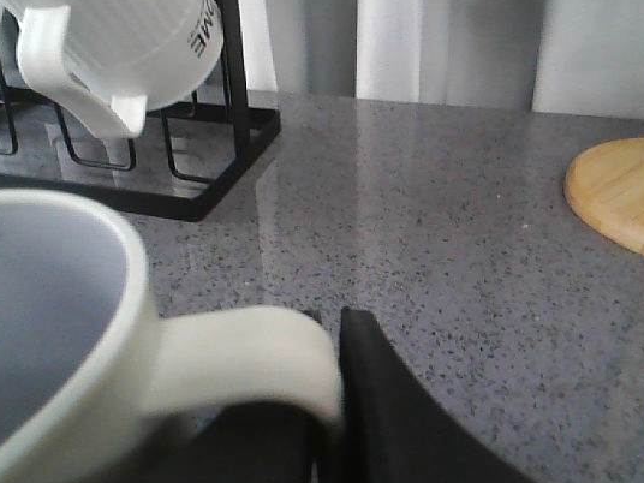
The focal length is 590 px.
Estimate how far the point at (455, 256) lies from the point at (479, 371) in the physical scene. About 74 mm.
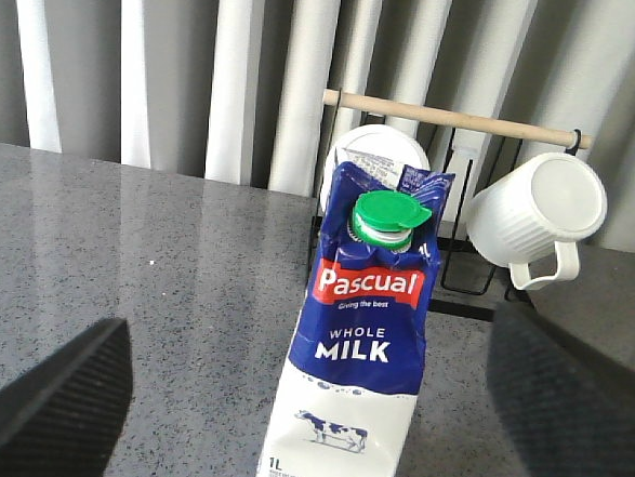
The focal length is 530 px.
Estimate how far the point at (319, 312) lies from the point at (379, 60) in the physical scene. About 429 mm.
